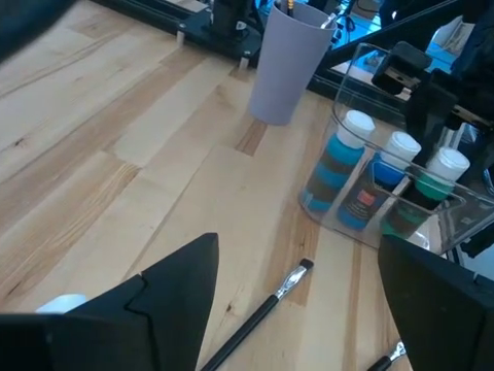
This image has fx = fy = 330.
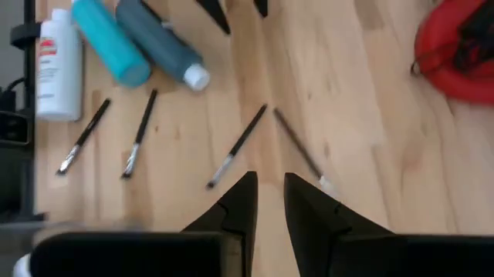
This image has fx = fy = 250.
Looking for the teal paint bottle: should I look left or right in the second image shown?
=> left
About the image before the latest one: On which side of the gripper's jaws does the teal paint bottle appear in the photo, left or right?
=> right
